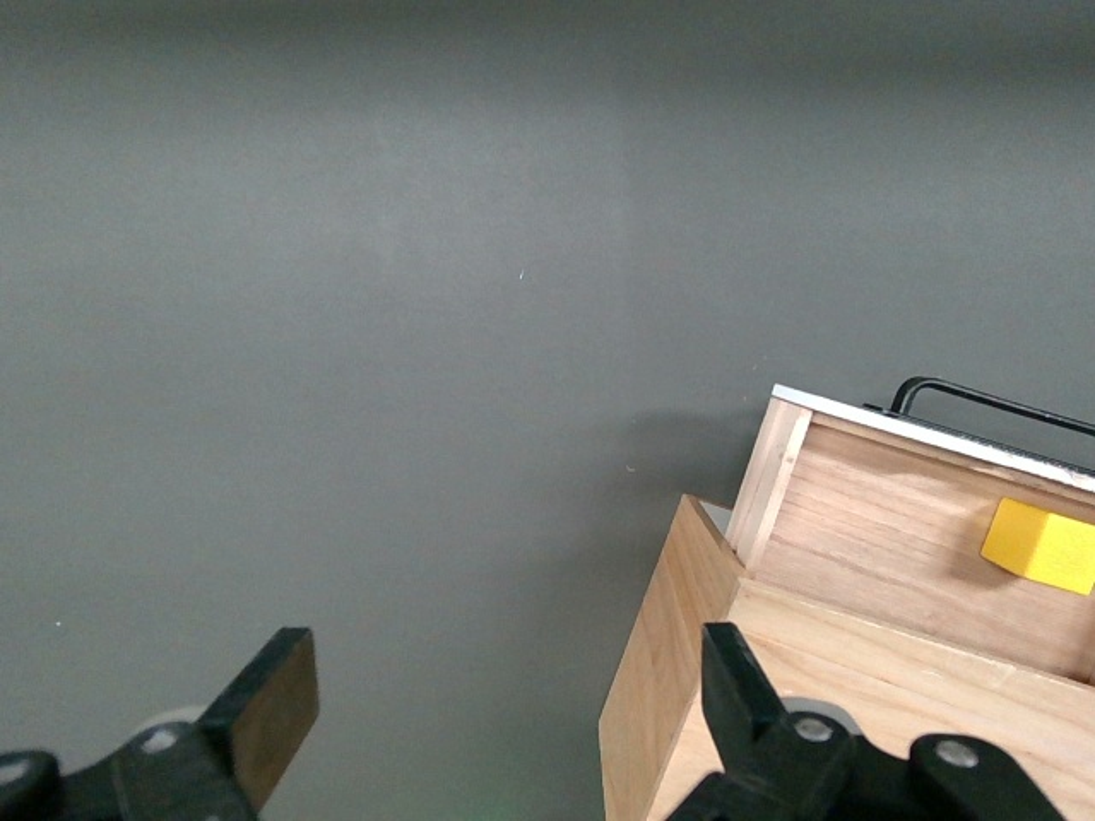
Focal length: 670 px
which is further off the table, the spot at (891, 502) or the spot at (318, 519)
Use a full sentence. Of the spot at (891, 502) and the spot at (318, 519), the spot at (891, 502) is higher.
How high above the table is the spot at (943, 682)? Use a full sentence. The spot at (943, 682) is 204 mm above the table.
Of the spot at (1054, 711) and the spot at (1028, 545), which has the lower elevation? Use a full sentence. Of the spot at (1054, 711) and the spot at (1028, 545), the spot at (1028, 545) is lower.
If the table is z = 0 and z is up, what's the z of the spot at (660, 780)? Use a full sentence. The spot at (660, 780) is 193 mm above the table.
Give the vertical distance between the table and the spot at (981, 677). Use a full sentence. Measured up from the table, the spot at (981, 677) is at 202 mm.
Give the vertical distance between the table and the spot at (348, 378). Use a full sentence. The spot at (348, 378) is 0 mm above the table.
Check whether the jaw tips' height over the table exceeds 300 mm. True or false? true
